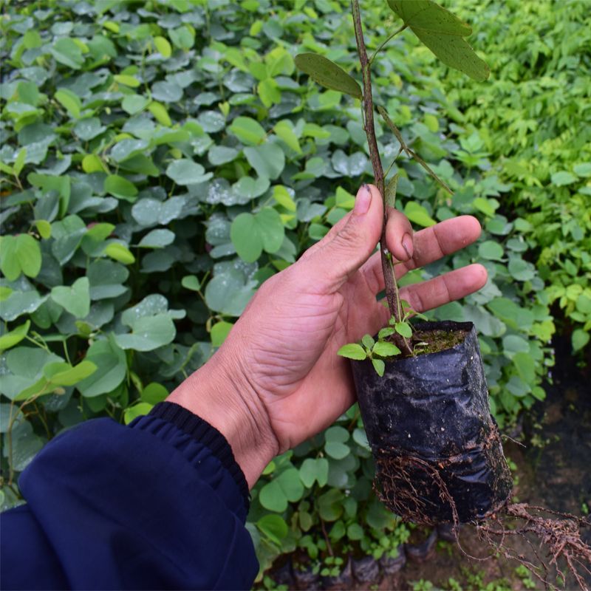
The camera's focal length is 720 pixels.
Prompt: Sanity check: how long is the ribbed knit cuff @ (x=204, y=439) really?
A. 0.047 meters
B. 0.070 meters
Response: B

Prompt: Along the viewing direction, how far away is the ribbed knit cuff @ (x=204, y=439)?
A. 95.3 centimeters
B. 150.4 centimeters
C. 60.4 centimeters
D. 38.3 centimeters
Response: D

